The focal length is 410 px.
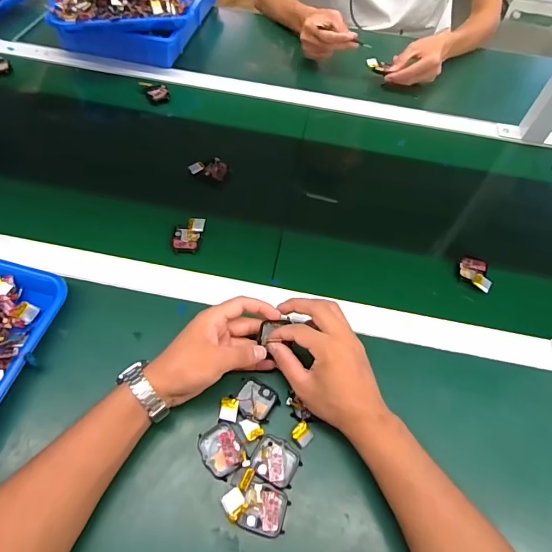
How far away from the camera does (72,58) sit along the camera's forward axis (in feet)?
2.45

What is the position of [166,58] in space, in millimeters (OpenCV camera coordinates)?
(-201, -399, 728)

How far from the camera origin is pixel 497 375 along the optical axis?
501mm

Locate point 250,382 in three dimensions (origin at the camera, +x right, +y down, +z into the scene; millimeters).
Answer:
(-27, 113, 457)

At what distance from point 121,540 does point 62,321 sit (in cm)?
23.1

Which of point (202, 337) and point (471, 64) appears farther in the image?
point (471, 64)

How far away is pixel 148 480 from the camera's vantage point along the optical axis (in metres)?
0.40

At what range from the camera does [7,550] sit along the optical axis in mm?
315

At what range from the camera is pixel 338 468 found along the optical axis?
1.394ft

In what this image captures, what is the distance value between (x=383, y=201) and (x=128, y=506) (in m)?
1.10

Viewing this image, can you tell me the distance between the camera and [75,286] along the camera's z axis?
488mm

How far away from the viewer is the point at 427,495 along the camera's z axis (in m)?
0.36

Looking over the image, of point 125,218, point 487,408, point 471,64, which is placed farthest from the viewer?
point 471,64

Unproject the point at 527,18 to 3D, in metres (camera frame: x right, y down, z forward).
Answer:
(1.320, -1.354, 2.074)

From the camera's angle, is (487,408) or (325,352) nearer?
(325,352)

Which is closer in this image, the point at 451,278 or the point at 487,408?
the point at 487,408

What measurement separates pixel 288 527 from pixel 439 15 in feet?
3.53

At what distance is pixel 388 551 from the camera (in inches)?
15.31

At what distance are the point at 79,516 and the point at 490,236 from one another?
0.74m

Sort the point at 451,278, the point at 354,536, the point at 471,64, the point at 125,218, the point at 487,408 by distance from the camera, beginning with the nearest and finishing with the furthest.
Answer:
1. the point at 354,536
2. the point at 487,408
3. the point at 451,278
4. the point at 125,218
5. the point at 471,64

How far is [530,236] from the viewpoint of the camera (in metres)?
0.68

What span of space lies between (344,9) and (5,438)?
3.417 feet

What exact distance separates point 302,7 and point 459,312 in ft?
2.18
